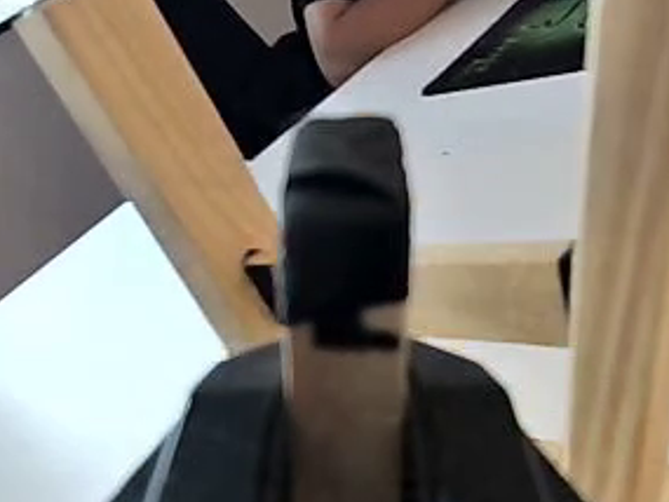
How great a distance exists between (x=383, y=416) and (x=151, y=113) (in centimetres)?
16.7

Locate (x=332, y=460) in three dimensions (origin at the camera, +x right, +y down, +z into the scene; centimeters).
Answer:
(0.0, 2.2, 7.3)

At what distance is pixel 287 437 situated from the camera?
0.073 metres

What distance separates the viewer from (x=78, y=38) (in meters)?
0.205

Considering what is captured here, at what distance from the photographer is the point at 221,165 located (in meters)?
0.233

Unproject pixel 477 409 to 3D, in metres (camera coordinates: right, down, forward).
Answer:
(0.015, 0.017, 0.075)

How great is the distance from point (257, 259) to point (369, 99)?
1.960ft

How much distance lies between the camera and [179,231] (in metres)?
0.228

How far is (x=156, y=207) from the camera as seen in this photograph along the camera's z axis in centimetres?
22.6

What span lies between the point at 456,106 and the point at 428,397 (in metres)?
0.625

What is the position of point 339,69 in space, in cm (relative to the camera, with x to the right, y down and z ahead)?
(0.6, -23.5, 97.0)

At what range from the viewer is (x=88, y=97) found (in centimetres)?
20.9

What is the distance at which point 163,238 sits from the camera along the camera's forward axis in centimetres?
23.3

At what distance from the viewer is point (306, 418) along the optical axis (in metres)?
0.072

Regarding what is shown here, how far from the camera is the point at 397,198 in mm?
68
